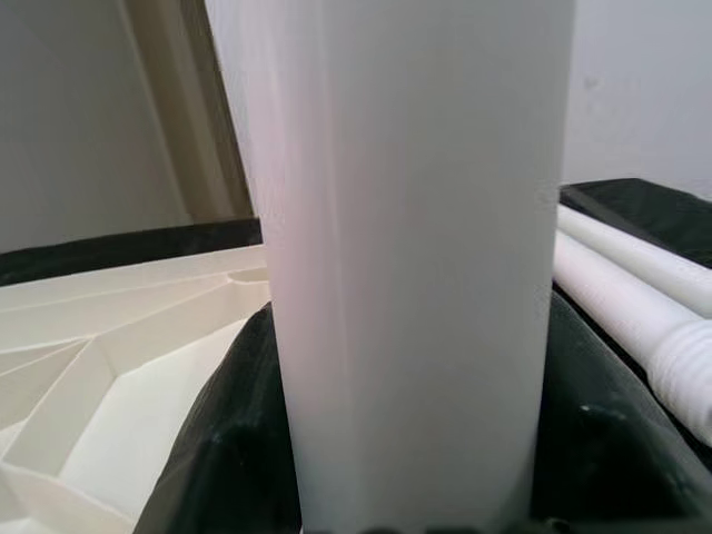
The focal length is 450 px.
### What's the depth of the held leg located at (412, 257) in this frame? Reply in plain English.
Its depth is about 5.2 cm.

### i need the depth for the point at (450, 314)
Reply in plain English.
I'd say 5.3 cm.

### How far back from the lens is the point at (382, 308)? Reply in plain English.
5.3 cm or so.

### Tell me the distance from the viewpoint to the point at (255, 378). Reply in plain English.
The camera is 6.2 cm from the point at (255, 378).

